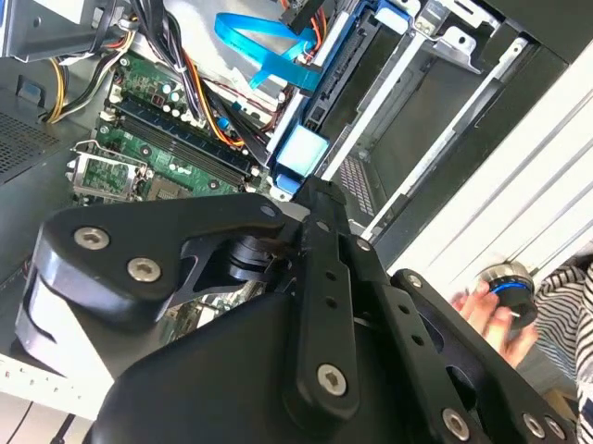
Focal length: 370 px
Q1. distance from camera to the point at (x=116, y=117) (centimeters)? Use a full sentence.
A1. The point at (x=116, y=117) has a depth from the camera of 34.1 cm.

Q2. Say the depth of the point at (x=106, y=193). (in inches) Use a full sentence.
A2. The point at (x=106, y=193) has a depth from the camera of 15.1 in.

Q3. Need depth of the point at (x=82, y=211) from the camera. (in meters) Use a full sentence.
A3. From the lens, the point at (x=82, y=211) is about 0.079 m away.

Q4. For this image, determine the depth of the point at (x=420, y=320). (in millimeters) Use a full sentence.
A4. The point at (x=420, y=320) sits 96 mm from the camera.

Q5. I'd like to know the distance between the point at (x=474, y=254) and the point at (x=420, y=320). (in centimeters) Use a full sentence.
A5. The actual distance between the point at (x=474, y=254) and the point at (x=420, y=320) is close to 39.2 cm.

